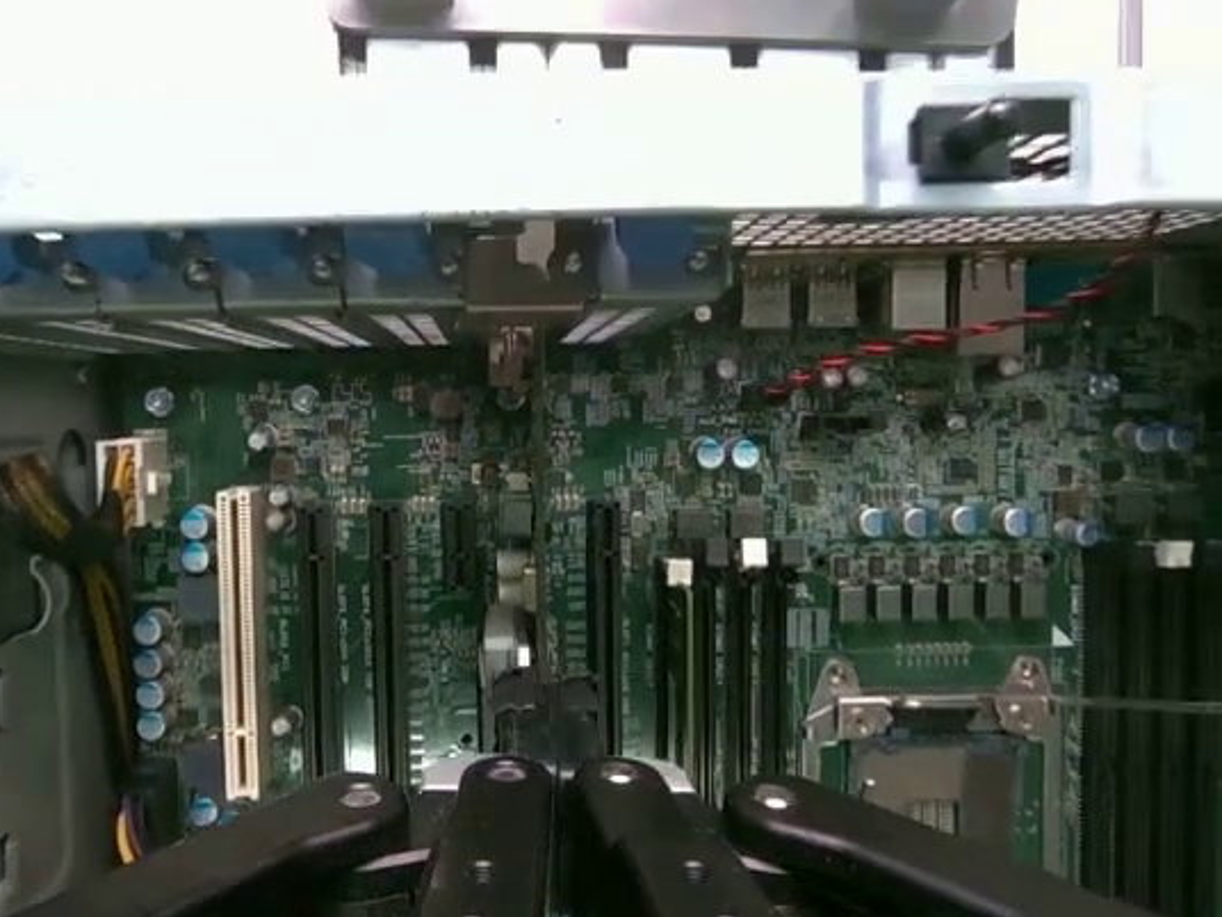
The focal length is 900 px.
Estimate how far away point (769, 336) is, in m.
0.251
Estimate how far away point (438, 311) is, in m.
0.159
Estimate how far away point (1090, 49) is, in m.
0.273
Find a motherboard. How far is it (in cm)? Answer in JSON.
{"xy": [755, 544], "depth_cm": 23.8}
